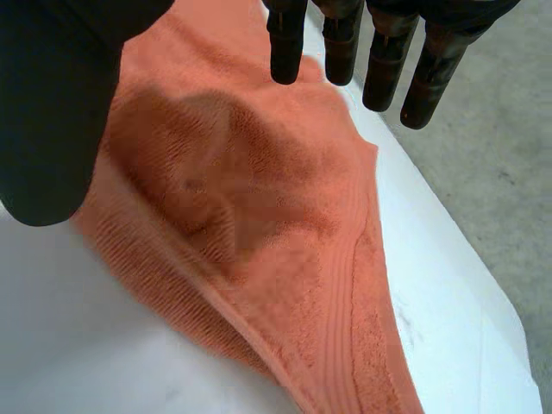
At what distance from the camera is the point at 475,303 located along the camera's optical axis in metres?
0.46

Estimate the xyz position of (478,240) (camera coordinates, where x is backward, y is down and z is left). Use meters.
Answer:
(-0.610, 0.065, -0.371)

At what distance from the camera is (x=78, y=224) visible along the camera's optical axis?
151 millimetres

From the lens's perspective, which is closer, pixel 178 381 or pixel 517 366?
pixel 178 381

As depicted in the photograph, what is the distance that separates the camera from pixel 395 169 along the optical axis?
51.7cm

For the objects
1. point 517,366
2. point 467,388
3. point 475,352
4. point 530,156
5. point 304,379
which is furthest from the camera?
point 530,156

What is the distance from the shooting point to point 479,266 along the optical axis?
0.58m

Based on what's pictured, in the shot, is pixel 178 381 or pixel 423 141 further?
pixel 423 141

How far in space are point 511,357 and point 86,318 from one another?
1.721 ft

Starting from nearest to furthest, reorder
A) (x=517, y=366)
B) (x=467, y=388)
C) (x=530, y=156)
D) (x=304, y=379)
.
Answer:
(x=304, y=379) < (x=467, y=388) < (x=517, y=366) < (x=530, y=156)

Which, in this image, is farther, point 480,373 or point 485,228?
point 485,228

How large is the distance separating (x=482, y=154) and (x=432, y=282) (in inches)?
12.01

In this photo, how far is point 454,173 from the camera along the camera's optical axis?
1.969 ft

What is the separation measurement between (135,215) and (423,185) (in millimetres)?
543

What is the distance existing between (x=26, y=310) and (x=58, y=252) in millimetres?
25

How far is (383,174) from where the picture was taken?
18.17 inches

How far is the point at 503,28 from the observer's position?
0.51 metres

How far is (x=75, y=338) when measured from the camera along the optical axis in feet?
0.41

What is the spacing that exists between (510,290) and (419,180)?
0.849ft

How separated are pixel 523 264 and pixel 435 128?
0.28 metres

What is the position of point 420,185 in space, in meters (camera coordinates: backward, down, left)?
(-0.580, -0.031, -0.252)

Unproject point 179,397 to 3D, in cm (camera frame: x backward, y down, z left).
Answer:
(-14.1, 8.1, 3.9)

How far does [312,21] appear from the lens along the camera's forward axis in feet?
2.14
